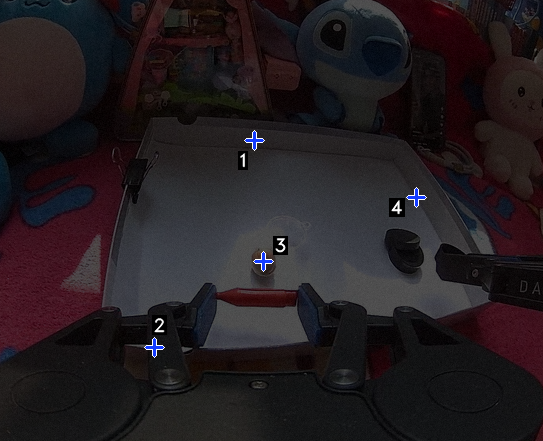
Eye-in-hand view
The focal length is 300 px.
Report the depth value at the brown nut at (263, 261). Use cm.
Depth: 20.5 cm.

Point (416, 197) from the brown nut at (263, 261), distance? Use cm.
Somewhere around 21.7 cm.

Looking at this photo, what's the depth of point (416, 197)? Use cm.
31.9 cm, roughly.

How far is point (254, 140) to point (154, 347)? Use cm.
About 26.8 cm apart.

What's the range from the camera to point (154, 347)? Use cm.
The depth is 7.1 cm.

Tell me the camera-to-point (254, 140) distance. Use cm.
It's roughly 30.9 cm from the lens.

